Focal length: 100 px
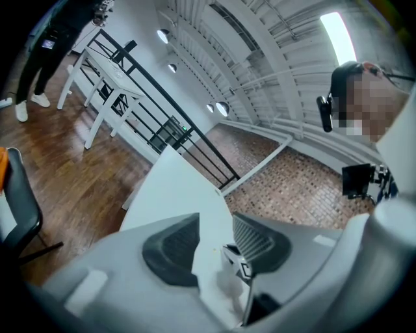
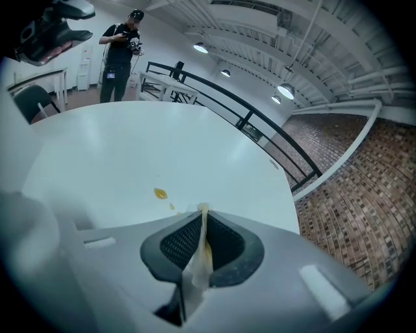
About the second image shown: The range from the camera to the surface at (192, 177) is 0.14 meters.
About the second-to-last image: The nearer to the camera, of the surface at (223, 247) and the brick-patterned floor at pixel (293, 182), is the surface at (223, 247).
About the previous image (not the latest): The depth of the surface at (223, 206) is 0.61 meters.
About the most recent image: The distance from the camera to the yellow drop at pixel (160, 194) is 0.10 meters.
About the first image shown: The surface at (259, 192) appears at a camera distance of 1.60 meters.
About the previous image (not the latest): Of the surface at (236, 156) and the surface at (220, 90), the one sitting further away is the surface at (220, 90).
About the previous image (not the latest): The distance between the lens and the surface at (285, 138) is 1.82 meters.
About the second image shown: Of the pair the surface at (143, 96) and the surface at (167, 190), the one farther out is the surface at (143, 96).
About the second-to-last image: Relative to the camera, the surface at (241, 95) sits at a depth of 2.46 meters.
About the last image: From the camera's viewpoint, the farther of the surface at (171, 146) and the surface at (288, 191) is the surface at (288, 191).
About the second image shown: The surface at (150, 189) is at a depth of 0.10 meters.
